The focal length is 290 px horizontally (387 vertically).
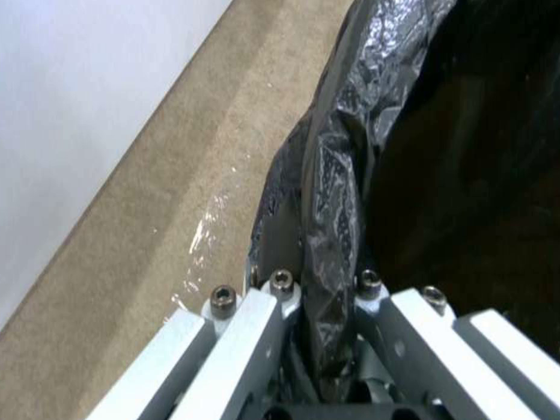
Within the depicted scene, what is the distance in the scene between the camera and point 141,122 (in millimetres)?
619

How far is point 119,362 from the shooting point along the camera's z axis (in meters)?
0.46

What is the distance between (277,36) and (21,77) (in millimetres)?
696

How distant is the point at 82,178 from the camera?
0.50 meters

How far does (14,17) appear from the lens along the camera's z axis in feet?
1.06

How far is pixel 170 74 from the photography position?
679mm

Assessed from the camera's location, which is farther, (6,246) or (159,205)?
(159,205)

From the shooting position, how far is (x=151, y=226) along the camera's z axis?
559 mm

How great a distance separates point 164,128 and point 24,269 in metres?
0.33

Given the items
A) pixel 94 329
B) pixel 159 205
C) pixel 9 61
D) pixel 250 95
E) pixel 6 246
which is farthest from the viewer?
pixel 250 95

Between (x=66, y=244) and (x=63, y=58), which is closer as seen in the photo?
(x=63, y=58)

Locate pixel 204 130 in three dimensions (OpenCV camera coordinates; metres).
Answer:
(-0.176, -0.139, 0.685)

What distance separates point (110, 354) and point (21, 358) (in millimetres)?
119

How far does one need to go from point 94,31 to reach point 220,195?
0.30 m

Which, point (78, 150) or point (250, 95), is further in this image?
point (250, 95)

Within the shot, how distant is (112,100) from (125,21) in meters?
0.10

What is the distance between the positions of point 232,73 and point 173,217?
37.0 centimetres

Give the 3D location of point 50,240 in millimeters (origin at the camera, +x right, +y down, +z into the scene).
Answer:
(-370, 36, 467)

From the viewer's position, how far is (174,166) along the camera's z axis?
2.057 ft

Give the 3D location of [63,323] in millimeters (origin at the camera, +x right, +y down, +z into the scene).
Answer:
(-343, 135, 460)

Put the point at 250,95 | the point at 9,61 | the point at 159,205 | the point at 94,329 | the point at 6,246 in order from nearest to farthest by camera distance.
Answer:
the point at 9,61 → the point at 6,246 → the point at 94,329 → the point at 159,205 → the point at 250,95

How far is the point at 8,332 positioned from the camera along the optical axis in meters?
0.44

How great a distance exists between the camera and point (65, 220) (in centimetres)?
48.8
